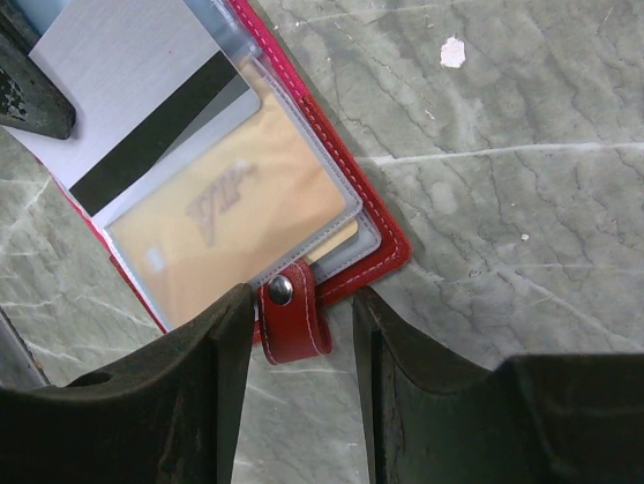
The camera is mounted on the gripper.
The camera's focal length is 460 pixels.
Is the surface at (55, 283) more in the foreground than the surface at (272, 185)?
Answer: No.
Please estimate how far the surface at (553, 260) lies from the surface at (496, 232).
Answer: 1.8 cm.
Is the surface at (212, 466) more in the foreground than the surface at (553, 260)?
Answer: Yes.
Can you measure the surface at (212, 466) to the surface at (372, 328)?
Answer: 4.3 cm.
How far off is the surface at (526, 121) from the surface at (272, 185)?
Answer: 7.2 cm.
